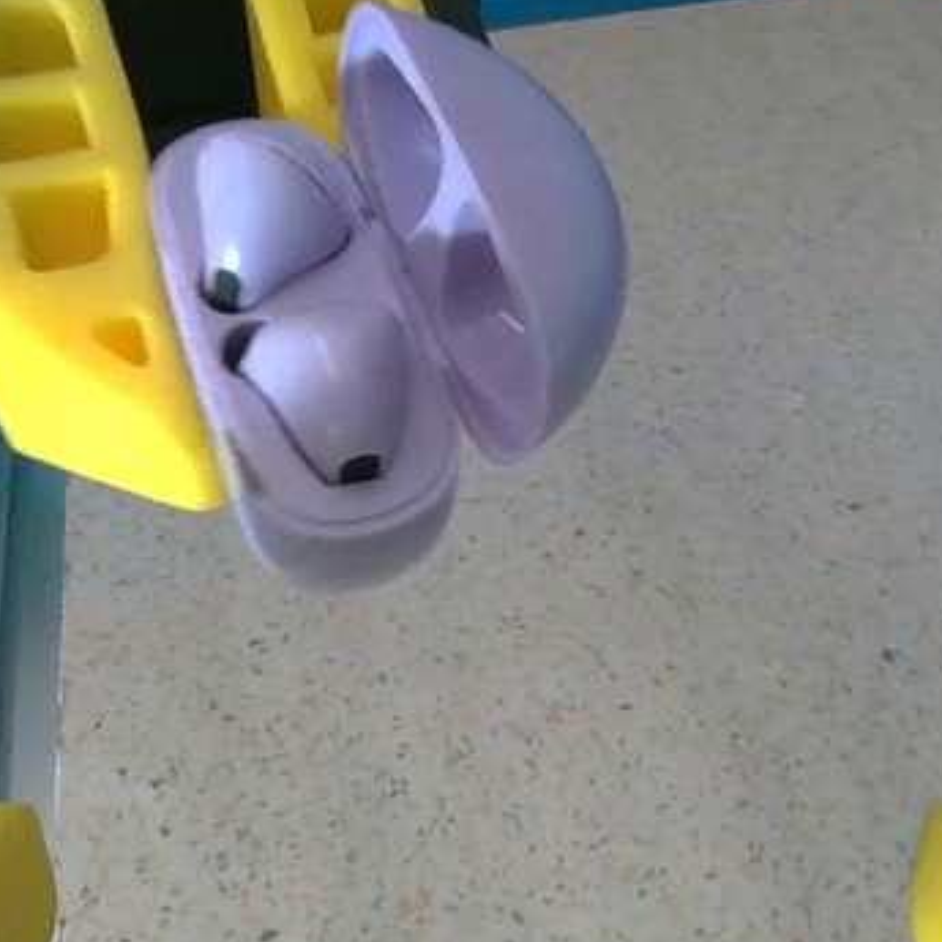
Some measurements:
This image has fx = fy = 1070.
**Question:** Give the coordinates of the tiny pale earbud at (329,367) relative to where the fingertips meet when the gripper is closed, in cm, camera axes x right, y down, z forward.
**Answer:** (-1.3, -4.2, -0.2)

